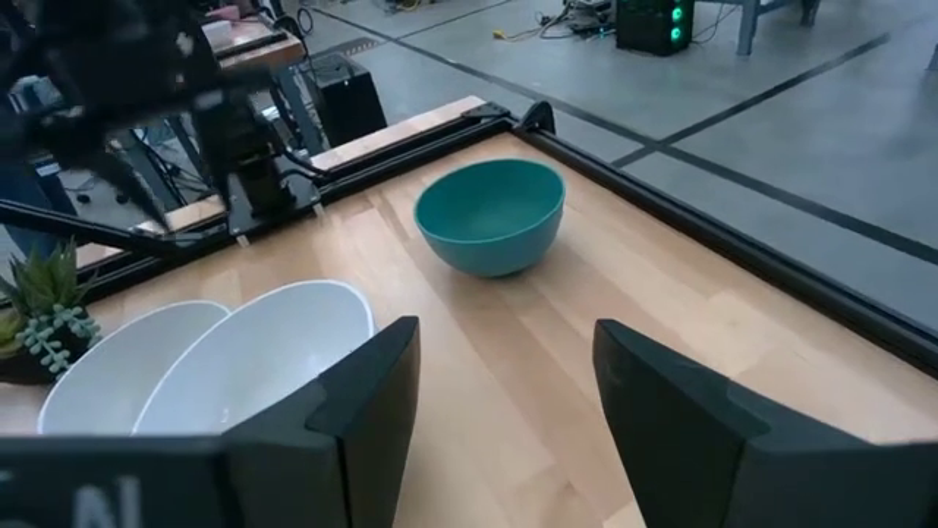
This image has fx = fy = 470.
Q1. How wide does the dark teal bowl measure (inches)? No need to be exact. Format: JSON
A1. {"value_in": 6}

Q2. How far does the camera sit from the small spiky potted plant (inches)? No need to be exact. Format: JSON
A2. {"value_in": 18}

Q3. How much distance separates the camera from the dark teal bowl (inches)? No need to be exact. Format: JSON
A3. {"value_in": 21}

